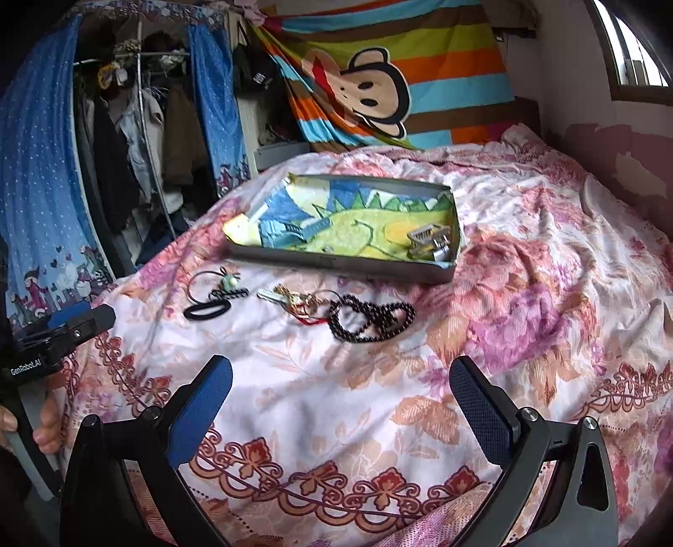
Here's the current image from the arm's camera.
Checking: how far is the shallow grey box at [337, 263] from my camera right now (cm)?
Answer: 33.8
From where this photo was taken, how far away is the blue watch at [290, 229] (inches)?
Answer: 14.5
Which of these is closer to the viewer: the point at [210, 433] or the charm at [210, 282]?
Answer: point at [210, 433]
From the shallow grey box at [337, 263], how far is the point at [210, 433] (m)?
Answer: 0.250
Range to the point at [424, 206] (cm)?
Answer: 43.4
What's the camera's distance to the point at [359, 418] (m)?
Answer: 0.165
